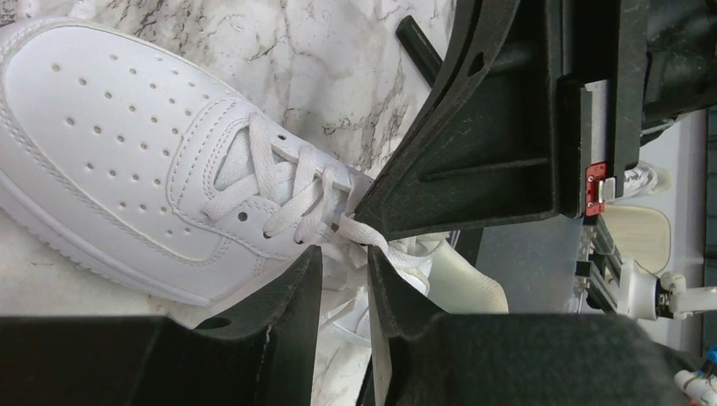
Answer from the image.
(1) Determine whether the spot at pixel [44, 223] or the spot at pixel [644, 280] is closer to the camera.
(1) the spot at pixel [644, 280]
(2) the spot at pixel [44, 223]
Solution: (2) the spot at pixel [44, 223]
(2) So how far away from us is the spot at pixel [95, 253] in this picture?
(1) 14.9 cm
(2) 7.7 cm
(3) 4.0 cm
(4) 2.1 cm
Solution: (1) 14.9 cm
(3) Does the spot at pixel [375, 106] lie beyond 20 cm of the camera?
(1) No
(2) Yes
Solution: (2) Yes
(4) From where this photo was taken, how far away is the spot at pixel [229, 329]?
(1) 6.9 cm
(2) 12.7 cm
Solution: (1) 6.9 cm
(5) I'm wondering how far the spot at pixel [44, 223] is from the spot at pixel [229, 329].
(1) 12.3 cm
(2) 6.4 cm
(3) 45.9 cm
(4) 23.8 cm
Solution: (1) 12.3 cm
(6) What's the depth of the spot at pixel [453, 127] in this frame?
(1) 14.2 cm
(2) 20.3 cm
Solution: (1) 14.2 cm
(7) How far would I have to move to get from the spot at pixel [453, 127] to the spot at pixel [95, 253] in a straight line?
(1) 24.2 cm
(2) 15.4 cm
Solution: (2) 15.4 cm
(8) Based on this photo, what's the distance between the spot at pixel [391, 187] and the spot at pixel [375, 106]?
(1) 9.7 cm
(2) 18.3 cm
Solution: (2) 18.3 cm
